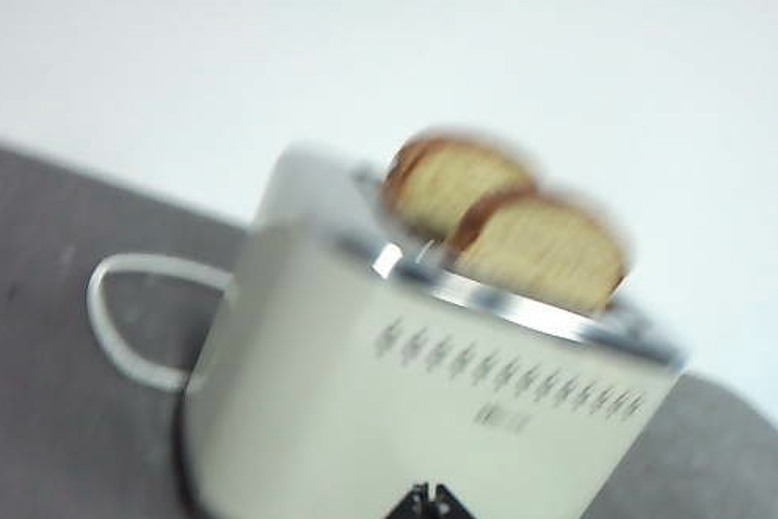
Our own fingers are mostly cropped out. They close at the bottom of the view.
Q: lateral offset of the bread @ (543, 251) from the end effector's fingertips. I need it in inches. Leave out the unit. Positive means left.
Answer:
-2.2
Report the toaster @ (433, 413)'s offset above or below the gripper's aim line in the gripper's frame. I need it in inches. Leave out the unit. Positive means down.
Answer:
2.9
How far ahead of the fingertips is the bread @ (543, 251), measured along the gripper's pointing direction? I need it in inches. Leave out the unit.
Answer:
9.1
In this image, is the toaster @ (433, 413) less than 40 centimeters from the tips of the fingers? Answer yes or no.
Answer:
Yes.
